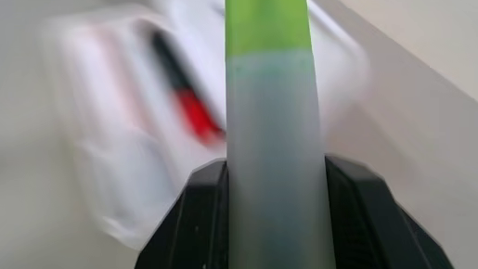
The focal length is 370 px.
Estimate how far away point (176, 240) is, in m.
0.063
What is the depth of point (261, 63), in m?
0.095
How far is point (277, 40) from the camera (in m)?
0.097
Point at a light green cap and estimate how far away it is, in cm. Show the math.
Pixel: (266, 19)
Edge pixels: (226, 12), (305, 4)
Apparent size = sqrt((305 - 226)**2 + (12 - 4)**2) = 79 px
Physical size ~ 2.2 cm
Depth = focal length * physical size / apparent size = 370 * 2.2 / 79 = 10.3 cm
